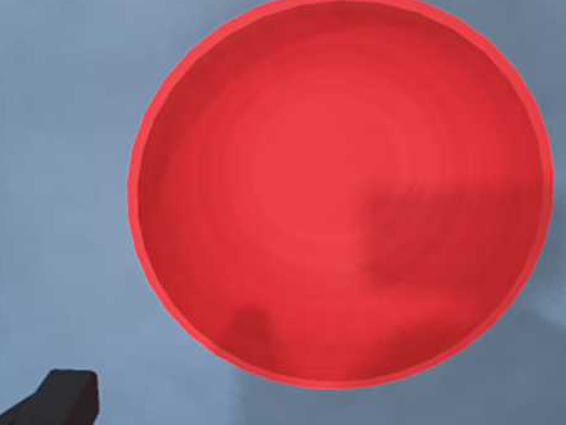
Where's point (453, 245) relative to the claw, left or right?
right
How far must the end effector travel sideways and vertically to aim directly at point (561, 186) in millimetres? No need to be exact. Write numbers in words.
right ninety-three millimetres, up three millimetres
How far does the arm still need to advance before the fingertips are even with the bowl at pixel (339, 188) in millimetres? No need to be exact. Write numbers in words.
one hundred eighteen millimetres
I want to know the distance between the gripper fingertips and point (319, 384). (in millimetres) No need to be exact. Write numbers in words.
ninety-six millimetres
